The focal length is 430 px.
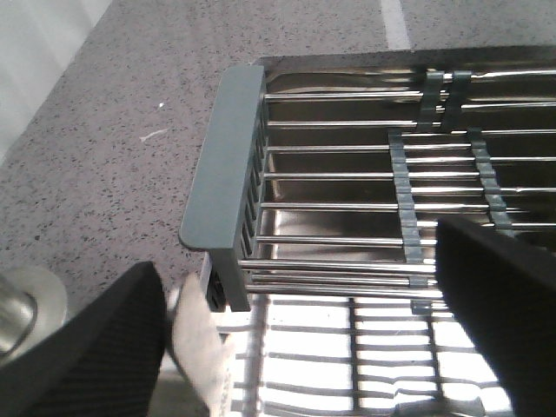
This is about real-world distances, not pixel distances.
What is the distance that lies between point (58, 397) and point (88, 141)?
29.6 centimetres

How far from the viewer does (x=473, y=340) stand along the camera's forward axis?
102 millimetres

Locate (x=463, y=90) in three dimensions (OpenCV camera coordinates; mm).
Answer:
(158, -79, 345)

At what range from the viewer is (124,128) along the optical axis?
343mm

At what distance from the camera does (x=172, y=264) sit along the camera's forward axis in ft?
0.864

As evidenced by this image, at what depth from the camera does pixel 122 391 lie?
0.292ft

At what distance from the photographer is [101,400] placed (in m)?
0.080

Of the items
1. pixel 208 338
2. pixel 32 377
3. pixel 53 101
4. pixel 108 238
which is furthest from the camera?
pixel 53 101

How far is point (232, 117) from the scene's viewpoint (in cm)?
31.4

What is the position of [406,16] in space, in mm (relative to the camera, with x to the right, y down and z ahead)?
(125, -155, 385)

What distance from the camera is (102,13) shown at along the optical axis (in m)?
0.430

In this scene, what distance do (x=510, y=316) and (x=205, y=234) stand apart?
0.620 ft

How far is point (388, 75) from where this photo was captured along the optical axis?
34.9 centimetres

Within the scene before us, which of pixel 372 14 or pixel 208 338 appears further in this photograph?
pixel 372 14

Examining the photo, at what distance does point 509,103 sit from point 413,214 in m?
0.133

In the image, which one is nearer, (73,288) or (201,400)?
(201,400)

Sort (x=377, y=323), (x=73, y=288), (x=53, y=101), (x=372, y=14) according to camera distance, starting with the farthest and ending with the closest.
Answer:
(x=372, y=14) > (x=53, y=101) > (x=377, y=323) > (x=73, y=288)

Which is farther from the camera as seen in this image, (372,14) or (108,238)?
(372,14)

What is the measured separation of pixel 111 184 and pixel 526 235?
322 millimetres

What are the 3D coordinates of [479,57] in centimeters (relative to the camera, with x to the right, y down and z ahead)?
(17.1, -10.5, 34.3)

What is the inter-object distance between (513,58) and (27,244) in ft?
1.251

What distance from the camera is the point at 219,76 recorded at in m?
0.371

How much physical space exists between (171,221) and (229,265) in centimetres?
5.6
